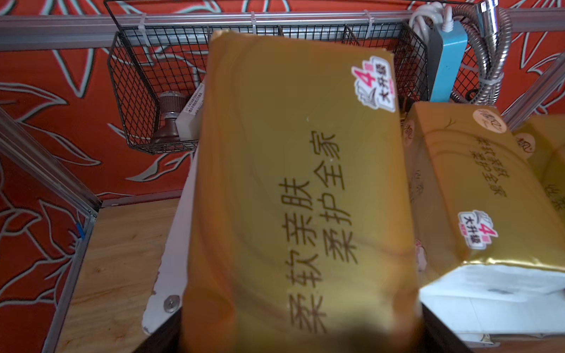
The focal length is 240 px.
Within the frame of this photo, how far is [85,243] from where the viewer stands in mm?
596

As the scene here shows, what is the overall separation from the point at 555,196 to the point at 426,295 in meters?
0.145

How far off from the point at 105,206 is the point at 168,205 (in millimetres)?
163

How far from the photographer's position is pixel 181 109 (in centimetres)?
36.3

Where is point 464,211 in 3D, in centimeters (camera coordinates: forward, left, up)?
(15.2, -12.4, -2.2)

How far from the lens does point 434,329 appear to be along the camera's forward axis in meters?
0.073

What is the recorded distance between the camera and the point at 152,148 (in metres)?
0.351

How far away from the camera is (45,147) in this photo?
1.700 feet

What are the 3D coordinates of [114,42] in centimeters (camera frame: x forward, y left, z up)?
(32.3, 21.4, 16.2)

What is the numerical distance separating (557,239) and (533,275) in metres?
0.026

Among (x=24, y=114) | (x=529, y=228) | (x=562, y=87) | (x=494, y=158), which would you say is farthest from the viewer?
(x=562, y=87)

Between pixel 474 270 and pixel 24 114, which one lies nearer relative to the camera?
pixel 474 270

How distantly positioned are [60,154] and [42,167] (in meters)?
0.038

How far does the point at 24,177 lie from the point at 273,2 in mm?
569

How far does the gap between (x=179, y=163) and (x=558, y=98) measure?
3.200ft

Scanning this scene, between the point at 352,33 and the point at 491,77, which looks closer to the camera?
the point at 491,77

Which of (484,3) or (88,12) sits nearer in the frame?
(484,3)

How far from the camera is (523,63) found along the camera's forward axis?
0.516 metres

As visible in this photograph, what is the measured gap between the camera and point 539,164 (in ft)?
0.676

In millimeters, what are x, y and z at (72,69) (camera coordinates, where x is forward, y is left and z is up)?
(406, 334, 160)

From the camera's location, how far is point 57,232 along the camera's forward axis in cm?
56.4

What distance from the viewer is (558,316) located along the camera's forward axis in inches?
6.99

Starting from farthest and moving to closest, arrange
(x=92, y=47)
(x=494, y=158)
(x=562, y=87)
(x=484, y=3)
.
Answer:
(x=562, y=87) → (x=92, y=47) → (x=484, y=3) → (x=494, y=158)
